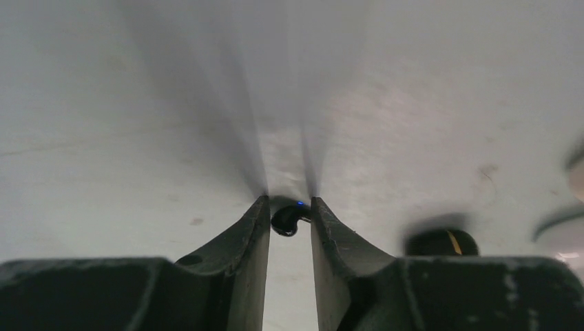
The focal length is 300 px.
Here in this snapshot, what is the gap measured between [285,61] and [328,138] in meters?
0.039

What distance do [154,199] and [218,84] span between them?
2.88 inches

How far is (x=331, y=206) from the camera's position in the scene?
0.159m

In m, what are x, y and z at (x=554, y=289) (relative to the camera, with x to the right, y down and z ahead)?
(0.028, 0.013, 0.032)

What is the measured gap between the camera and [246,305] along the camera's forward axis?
7.9 cm

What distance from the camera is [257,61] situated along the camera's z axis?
9.8 centimetres

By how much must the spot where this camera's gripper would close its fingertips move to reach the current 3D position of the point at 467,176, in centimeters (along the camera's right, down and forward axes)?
(9.2, -1.2, 0.3)

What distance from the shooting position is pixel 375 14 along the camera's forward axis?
3.57 inches

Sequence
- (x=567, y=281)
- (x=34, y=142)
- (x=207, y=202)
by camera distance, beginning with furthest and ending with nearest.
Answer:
(x=207, y=202) → (x=34, y=142) → (x=567, y=281)

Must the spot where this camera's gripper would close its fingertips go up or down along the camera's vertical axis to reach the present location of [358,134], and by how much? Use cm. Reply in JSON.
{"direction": "up", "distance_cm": 3.1}

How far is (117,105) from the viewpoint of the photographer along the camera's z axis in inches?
4.14

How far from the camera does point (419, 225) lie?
0.181m

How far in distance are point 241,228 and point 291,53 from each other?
0.061 m

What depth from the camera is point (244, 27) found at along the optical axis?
9.0cm

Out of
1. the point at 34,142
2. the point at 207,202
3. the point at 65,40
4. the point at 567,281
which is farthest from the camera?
the point at 207,202

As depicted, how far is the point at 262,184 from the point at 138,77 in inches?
2.72

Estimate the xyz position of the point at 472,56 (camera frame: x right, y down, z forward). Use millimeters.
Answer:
(63, -39, 104)

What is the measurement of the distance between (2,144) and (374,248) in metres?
0.142

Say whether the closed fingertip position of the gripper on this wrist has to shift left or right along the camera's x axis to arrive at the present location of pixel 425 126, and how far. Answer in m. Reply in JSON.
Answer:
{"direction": "right", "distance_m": 0.058}

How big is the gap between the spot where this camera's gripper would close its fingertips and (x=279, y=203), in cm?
0.7

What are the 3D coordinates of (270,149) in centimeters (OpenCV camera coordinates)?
(-1.0, -0.7, 12.7)

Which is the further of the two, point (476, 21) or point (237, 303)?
point (476, 21)

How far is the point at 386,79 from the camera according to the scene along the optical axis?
10.8 cm

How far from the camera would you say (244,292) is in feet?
0.244

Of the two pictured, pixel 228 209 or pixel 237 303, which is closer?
pixel 237 303

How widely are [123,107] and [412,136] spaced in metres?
0.116

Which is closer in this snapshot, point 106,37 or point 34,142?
point 106,37
